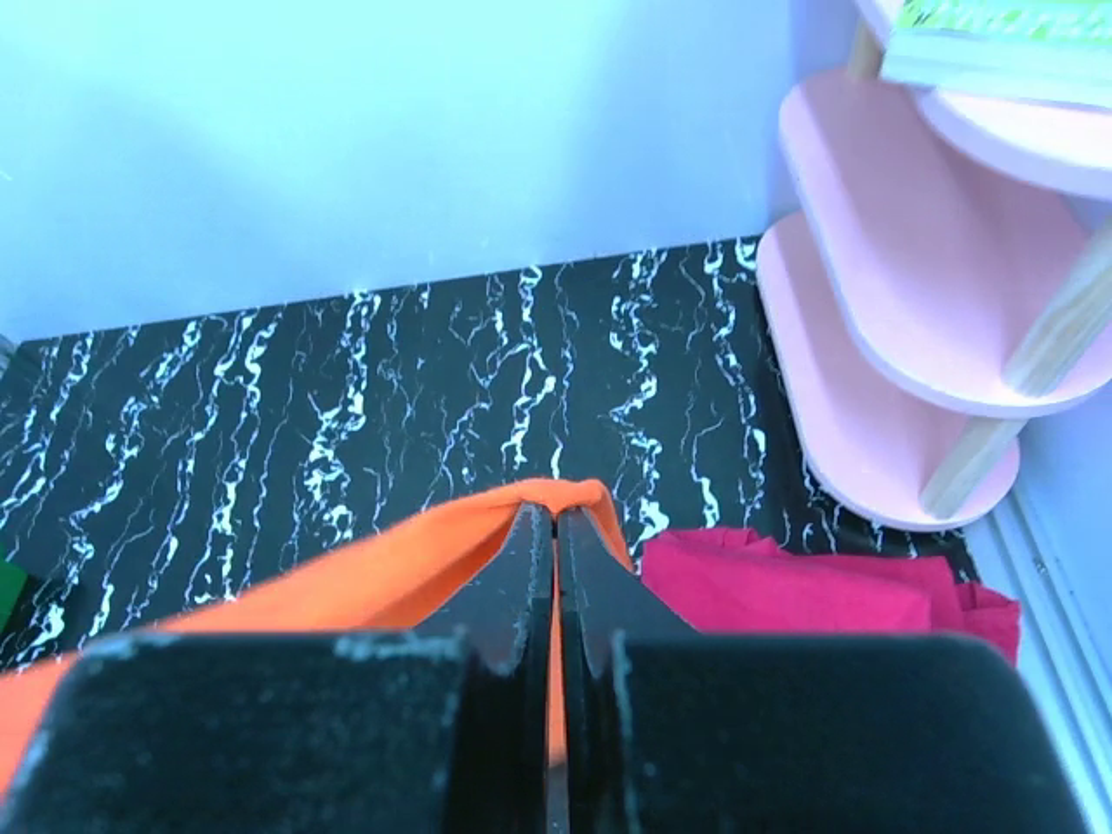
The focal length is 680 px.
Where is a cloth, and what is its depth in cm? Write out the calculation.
Pixel: (727, 581)
Edge pixels: (642, 571), (1019, 611)
Apparent span = sqrt((1019 - 642)^2 + (611 - 571)^2) = 379 px
Actual span: about 28.5 cm
Depth = focal length * actual span / apparent span = 680 * 28.5 / 379 = 51.1 cm
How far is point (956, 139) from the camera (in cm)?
32.5
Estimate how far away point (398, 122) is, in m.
0.673
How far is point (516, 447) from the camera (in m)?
0.694
